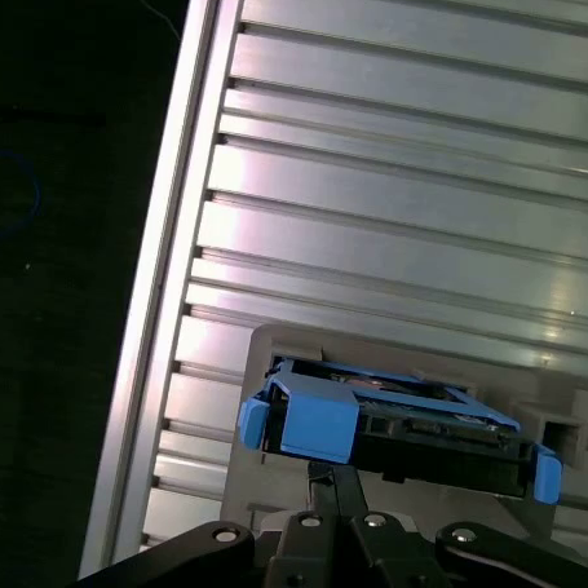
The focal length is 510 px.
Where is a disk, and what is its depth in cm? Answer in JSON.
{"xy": [399, 421], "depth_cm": 19.2}
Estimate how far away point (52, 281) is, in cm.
117.9
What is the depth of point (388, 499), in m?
0.336
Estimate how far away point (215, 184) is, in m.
0.351
